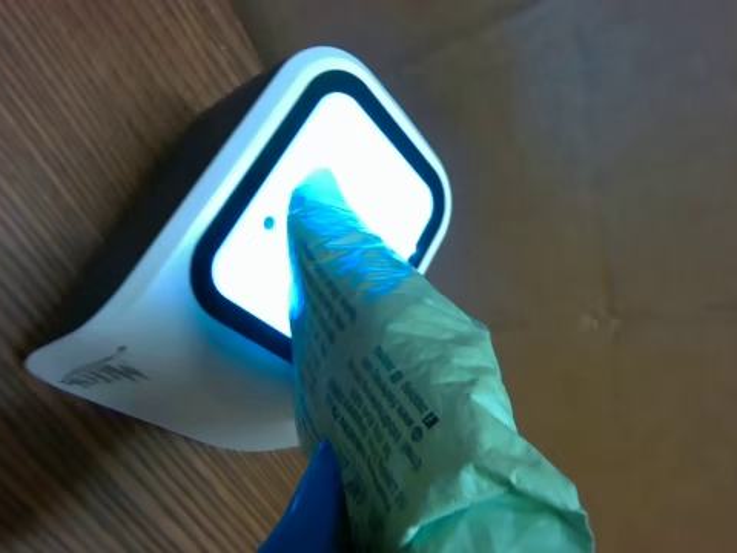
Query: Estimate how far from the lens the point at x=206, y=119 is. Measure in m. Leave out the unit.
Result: 0.199
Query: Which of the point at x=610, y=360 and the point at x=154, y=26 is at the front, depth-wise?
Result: point at x=154, y=26
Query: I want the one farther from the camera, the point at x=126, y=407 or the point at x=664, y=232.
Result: point at x=664, y=232
